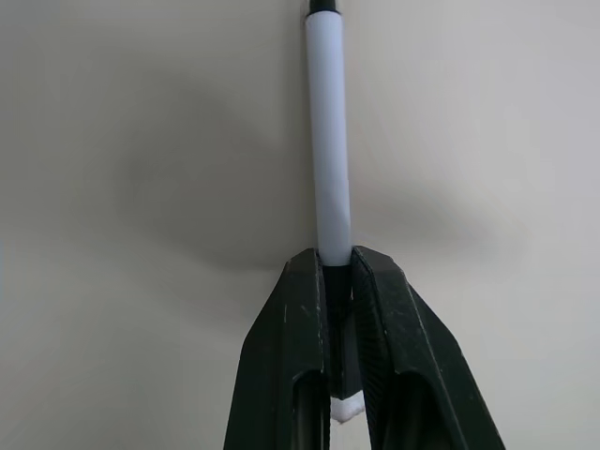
Work out how far the white marker at pixel (328,121) is from the camera's viewpoint. No need to be exact. Reply in plain English. -> Maybe 0.09 meters.
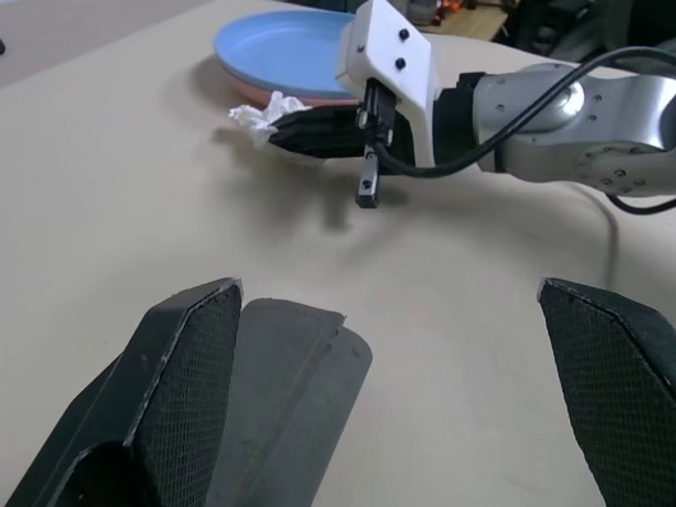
Work out how far the case at pixel (299,377) is from the camera's viewpoint. No need to be exact. Reply in plain English. -> Maybe 0.19 meters.
